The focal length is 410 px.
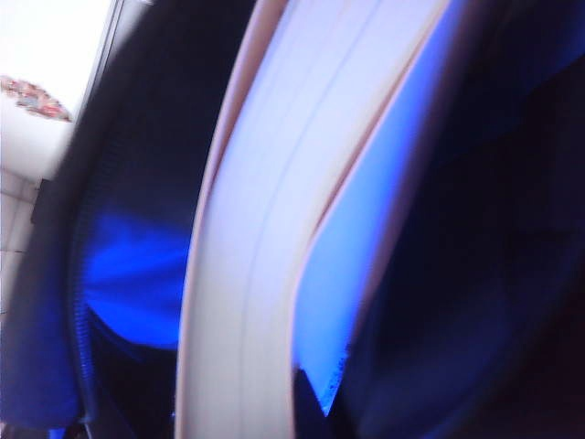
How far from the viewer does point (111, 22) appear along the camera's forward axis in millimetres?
678

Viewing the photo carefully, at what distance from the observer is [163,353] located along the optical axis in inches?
7.86

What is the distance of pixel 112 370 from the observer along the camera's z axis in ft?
0.580

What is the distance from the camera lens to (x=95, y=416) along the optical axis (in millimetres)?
170

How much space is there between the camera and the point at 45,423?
0.551ft

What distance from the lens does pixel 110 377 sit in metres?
0.173
